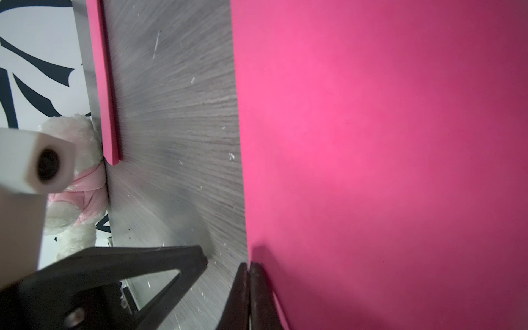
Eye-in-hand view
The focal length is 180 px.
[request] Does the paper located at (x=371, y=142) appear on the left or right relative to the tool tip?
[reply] right
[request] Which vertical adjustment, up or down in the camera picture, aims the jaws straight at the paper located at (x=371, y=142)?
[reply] up
